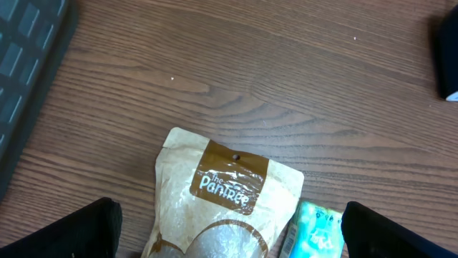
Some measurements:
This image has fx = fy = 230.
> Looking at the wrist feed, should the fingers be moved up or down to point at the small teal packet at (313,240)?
Down.
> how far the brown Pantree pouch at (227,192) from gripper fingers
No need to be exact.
Something like 14 centimetres.
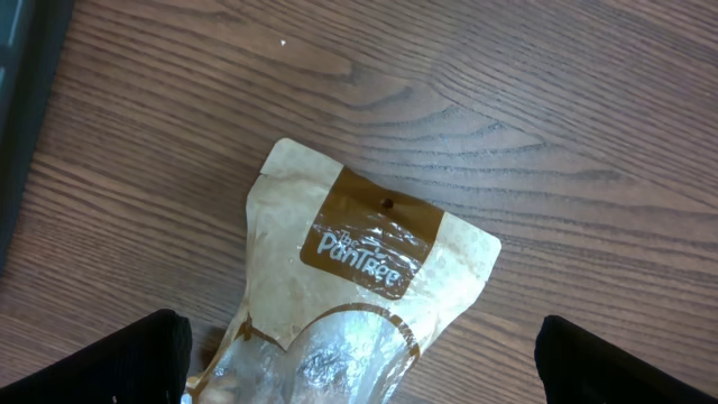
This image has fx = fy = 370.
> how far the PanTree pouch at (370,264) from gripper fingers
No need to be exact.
Something like 12 centimetres.
